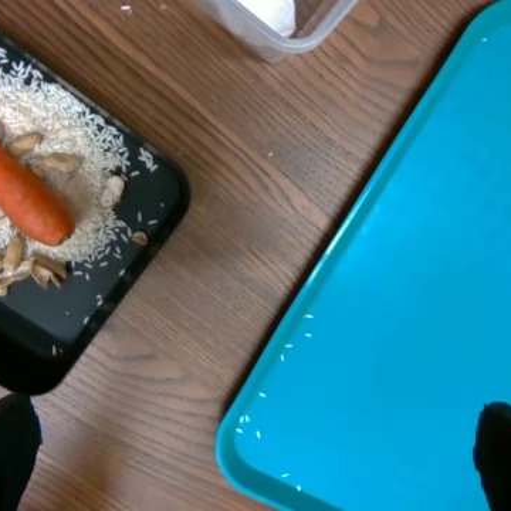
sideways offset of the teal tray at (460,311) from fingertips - Right 15.5 centimeters.
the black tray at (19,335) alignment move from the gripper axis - Left 17.2 centimeters, then down 12.3 centimeters.
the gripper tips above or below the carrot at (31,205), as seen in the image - Below.
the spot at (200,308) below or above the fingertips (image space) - Above.
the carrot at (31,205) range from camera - 27.8 centimeters.
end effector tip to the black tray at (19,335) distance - 29.0 centimeters.
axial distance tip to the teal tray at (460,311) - 22.8 centimeters.
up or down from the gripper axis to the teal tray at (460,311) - Down.
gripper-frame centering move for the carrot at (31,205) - Left 13.7 centimeters, then down 2.2 centimeters.
